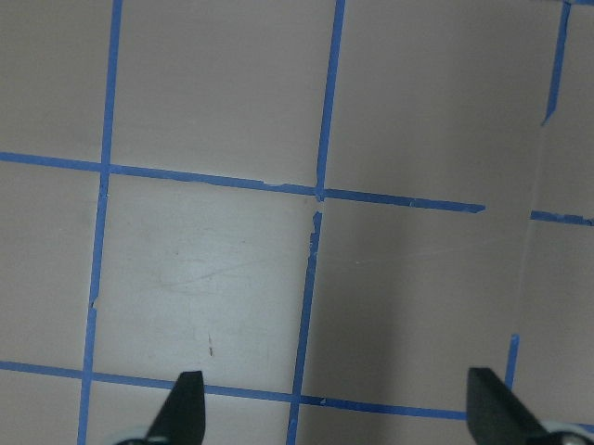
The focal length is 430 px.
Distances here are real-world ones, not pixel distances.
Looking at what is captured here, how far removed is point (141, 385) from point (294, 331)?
186mm

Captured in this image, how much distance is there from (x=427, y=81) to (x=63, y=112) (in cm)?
39.9

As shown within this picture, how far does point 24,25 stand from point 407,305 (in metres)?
0.52

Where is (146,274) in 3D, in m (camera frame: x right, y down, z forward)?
(-0.172, 0.057, 0.484)

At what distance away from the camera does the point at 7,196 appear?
478mm

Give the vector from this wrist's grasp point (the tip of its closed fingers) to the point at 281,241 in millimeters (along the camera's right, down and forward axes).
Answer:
(-32, -38, 321)

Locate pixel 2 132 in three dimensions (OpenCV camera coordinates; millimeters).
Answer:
(-328, -102, 473)

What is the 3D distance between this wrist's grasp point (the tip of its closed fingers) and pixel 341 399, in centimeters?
36.5

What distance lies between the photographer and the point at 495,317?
0.49 meters

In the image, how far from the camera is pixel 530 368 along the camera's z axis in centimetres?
49.1

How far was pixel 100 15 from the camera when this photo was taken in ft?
1.52

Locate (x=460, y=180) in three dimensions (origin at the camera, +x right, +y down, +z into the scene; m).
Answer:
(0.178, -0.049, 0.475)

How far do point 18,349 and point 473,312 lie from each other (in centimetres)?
52.0

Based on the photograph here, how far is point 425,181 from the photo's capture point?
475 mm

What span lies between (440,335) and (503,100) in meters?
0.27

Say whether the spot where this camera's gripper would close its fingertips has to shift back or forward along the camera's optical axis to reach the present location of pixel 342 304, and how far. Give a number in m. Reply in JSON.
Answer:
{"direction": "forward", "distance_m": 0.326}

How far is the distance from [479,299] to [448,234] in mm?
83

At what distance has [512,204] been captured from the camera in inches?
18.78

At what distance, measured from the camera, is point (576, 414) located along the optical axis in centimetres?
49.5

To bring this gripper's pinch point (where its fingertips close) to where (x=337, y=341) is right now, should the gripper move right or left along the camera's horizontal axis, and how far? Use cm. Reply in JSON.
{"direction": "right", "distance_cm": 3.1}

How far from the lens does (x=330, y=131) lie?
472 millimetres

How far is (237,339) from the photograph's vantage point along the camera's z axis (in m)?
0.49
